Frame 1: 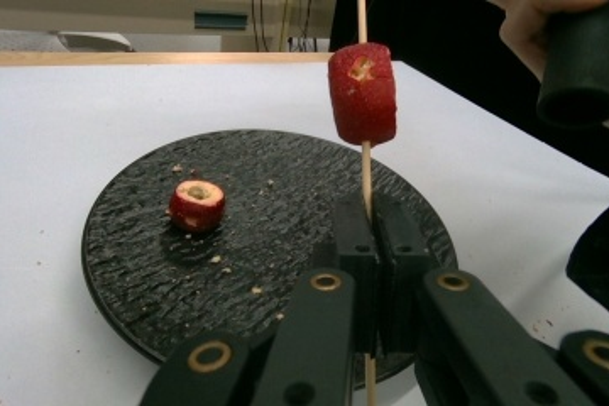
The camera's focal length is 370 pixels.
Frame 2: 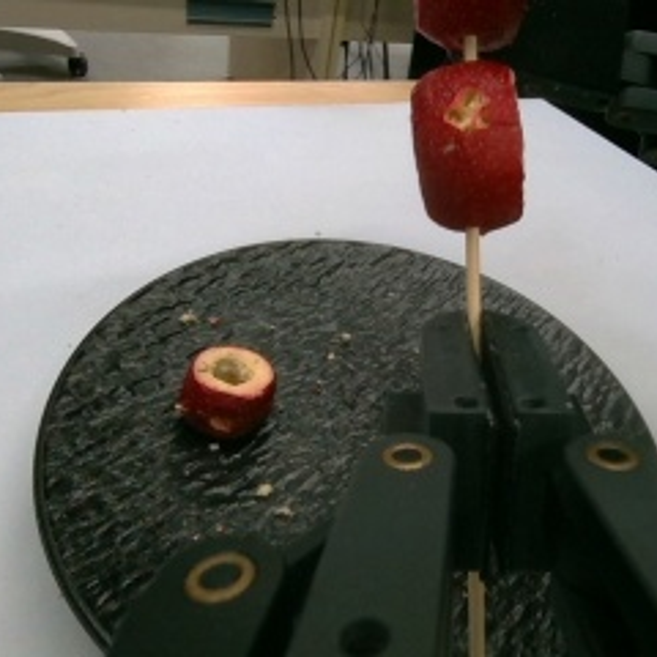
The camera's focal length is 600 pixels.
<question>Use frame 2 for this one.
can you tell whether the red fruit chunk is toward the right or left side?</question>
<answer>right</answer>
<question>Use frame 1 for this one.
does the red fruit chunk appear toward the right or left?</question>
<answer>left</answer>
